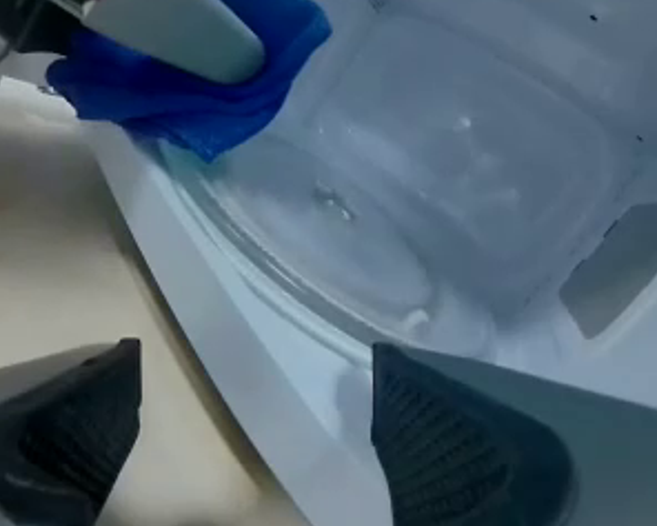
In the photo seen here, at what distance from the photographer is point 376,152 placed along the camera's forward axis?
1.158ft

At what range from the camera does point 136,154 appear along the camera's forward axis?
0.12m

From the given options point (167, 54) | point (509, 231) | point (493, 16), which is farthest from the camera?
point (509, 231)

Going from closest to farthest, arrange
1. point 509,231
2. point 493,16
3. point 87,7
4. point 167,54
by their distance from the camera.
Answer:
point 87,7 → point 167,54 → point 493,16 → point 509,231

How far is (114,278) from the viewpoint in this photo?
0.14 m

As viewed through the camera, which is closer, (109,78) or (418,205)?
(109,78)

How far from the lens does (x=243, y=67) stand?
11.7 cm

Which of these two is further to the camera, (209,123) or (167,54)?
(209,123)

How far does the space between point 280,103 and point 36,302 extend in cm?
13.9

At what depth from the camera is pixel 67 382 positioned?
58mm

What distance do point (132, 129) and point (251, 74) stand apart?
60 millimetres

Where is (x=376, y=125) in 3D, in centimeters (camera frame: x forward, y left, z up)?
(34.6, -5.6, 14.5)

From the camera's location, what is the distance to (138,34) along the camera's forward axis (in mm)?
81

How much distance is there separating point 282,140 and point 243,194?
135mm

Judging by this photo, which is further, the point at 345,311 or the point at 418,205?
the point at 418,205

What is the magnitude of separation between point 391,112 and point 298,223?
0.752ft

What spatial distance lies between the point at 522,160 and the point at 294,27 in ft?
0.84

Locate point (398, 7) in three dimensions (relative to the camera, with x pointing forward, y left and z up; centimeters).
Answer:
(28.5, -8.5, 25.2)

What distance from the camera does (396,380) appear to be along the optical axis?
8.6 cm

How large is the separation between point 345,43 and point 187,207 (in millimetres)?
292

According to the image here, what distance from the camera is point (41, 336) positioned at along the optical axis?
3.98 inches

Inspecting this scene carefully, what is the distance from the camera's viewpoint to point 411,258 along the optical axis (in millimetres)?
248

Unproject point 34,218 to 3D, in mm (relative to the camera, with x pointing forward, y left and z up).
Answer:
(121, 139, 14)
